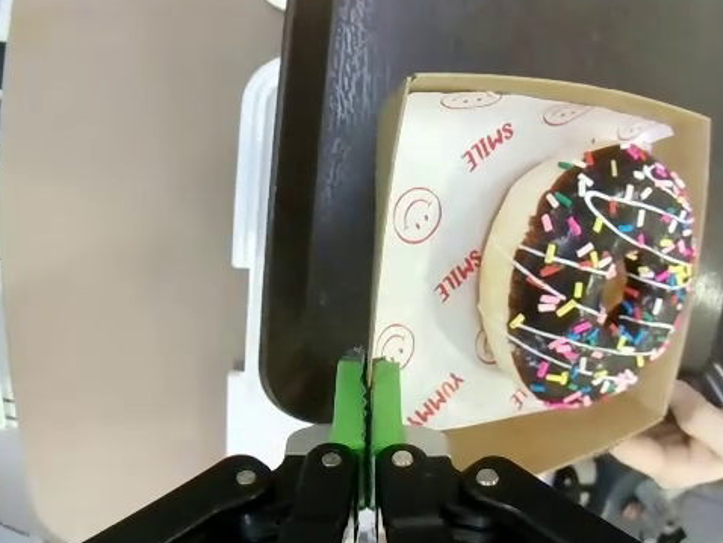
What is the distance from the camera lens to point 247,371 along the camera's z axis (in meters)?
0.484

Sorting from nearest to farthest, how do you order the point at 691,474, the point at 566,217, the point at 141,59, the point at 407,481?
1. the point at 407,481
2. the point at 566,217
3. the point at 691,474
4. the point at 141,59

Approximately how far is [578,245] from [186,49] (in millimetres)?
381

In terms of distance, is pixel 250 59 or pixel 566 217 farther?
pixel 250 59

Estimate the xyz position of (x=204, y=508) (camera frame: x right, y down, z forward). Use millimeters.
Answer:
(-28, 43, 90)

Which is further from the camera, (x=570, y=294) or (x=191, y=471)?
(x=191, y=471)

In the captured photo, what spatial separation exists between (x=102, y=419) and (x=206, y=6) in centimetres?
41.9

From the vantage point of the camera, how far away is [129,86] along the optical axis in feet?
1.429

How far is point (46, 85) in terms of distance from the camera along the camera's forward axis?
0.429 m

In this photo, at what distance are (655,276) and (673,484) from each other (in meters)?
0.160

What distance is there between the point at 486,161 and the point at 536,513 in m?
0.140

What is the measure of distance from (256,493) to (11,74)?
50.7 centimetres

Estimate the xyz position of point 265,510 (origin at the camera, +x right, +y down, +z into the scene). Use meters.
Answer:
(-0.018, 0.046, 0.097)

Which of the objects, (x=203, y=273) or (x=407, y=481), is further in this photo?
(x=203, y=273)

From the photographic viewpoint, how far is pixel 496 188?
8.00 inches

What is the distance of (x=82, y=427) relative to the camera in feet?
1.703

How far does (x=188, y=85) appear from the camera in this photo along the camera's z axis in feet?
1.438

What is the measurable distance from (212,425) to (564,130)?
17.47 inches

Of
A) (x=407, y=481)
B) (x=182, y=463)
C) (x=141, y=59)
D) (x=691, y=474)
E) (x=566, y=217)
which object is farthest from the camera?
(x=182, y=463)

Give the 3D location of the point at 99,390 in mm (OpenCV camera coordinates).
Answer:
(-267, 125, 509)

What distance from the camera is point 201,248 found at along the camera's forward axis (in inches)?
18.73

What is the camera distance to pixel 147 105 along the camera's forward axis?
44.1 centimetres

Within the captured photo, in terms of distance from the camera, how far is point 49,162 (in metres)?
0.448
